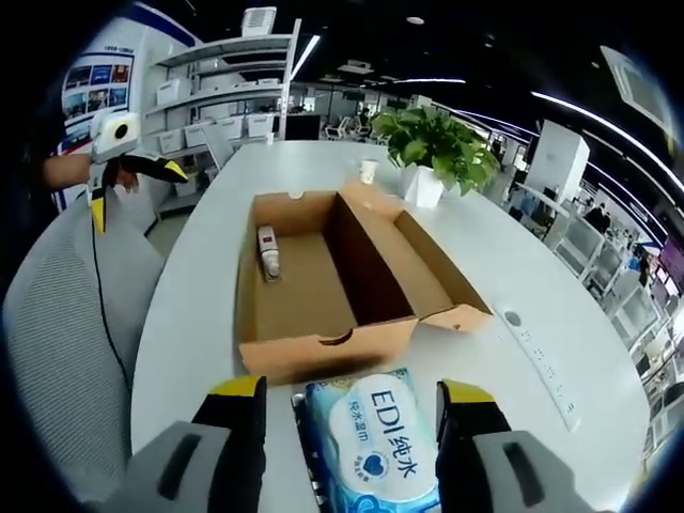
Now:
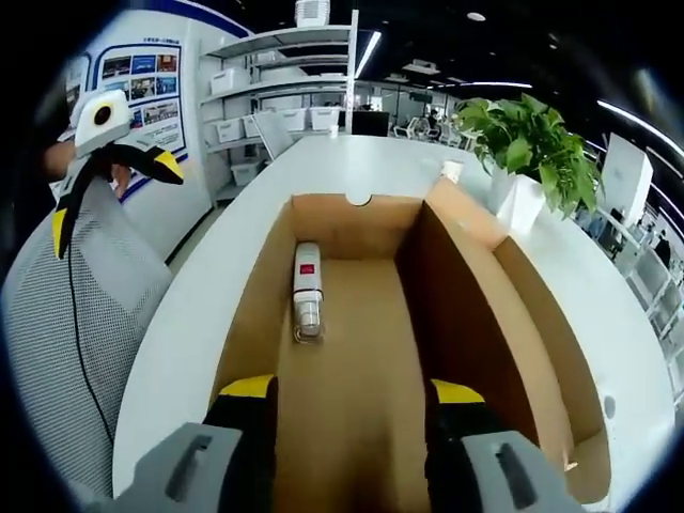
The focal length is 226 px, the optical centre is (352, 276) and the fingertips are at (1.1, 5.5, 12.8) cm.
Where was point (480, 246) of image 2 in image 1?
[382, 219]
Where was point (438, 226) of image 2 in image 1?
[347, 209]
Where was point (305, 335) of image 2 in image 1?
[271, 275]
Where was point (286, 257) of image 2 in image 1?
[253, 236]
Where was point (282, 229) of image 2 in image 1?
[250, 219]
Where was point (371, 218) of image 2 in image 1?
[305, 207]
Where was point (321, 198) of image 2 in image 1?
[273, 196]
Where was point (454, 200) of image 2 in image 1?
[361, 190]
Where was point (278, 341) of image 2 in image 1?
[254, 282]
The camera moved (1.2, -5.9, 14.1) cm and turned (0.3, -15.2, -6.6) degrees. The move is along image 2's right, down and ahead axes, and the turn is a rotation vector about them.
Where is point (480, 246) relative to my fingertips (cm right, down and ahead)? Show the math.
Same point in image 1: (382, 219)
Lens distortion: too large to triangulate
Depth ~ 26.6 cm
Right of the camera ~ 17.2 cm
Down from the camera ~ -4.0 cm
From the fingertips = (right, down, depth) - fingertips = (17.2, -4.0, 26.6) - (1.1, 5.5, 12.8) = (16.1, -9.5, 13.8) cm
If I closed now, would that point be between the fingertips? no
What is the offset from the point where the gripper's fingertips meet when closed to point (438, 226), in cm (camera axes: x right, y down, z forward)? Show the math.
Same point in image 1: (347, 209)
Lens distortion: too large to triangulate
Depth ~ 20.5 cm
Right of the camera ~ 8.4 cm
Down from the camera ~ -4.9 cm
From the fingertips = (right, down, depth) - fingertips = (8.4, -4.9, 20.5) - (1.1, 5.5, 12.8) = (7.3, -10.4, 7.7) cm
If I closed now, would that point be between the fingertips? no
